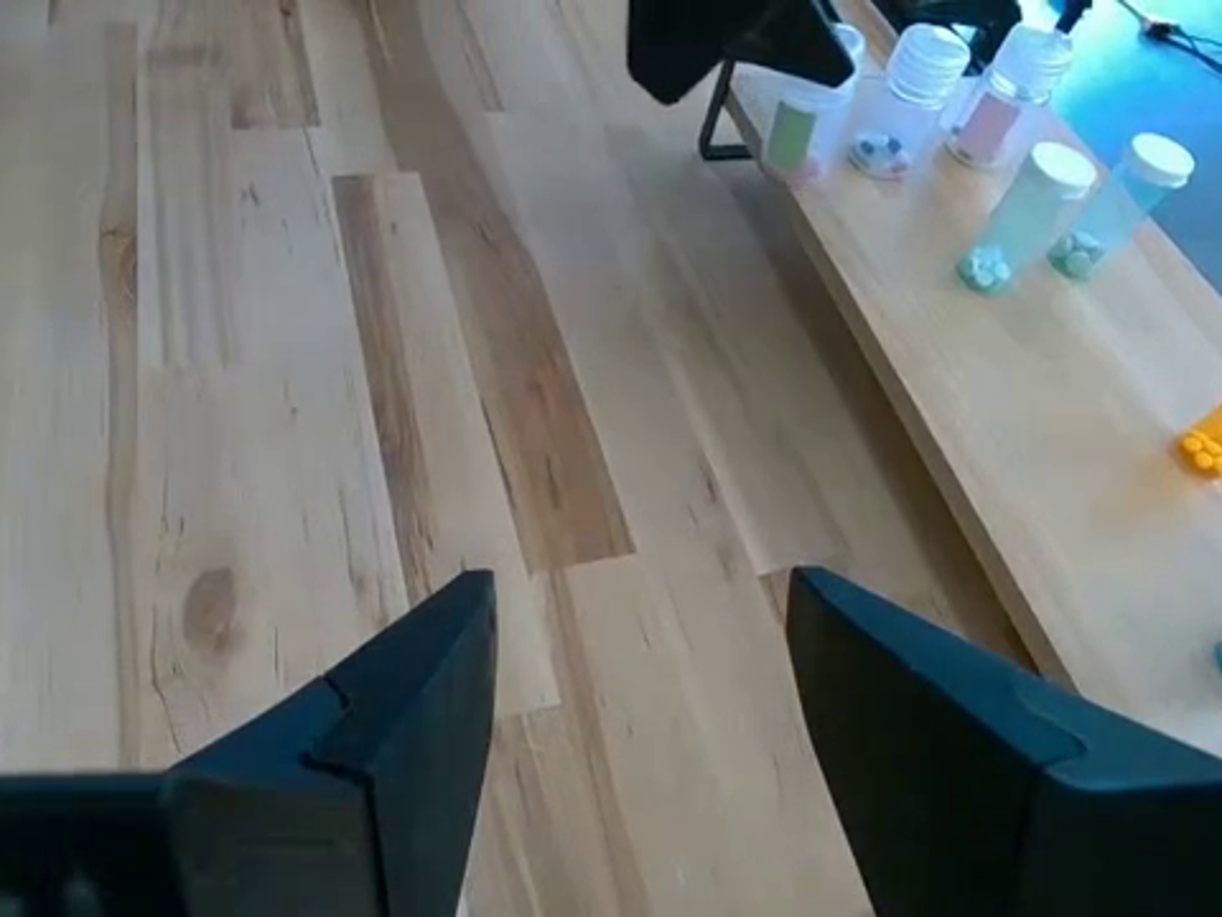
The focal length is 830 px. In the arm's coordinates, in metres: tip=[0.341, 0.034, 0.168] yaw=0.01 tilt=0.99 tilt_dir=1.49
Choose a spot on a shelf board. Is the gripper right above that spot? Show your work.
Shelf board: at (1075, 436)
Spot straight below the gripper: (536, 856)
Gap right in the picture: about 0.210 m
Gap up in the picture: about 0.152 m
Picture right, in the arm's axes = (cos(yaw), sin(yaw)) = (cos(0.01), sin(0.01)) = (1.000, 0.010)
Picture up, in the arm's axes = (-sin(yaw), cos(yaw)) = (-0.010, 1.000)
Move = gap right * picture right + gap up * picture up = 0.210 * (1.000, 0.010) + 0.152 * (-0.010, 1.000) = (0.208, 0.154) m
Goal = tip + move = (0.341, 0.034) + (0.208, 0.154) = (0.549, 0.188) m
Length of the move = sqrt(0.208^2 + 0.154^2) = 0.259 m
Lined up (within 0.02 m)? 0.259 >= 0.02, so no
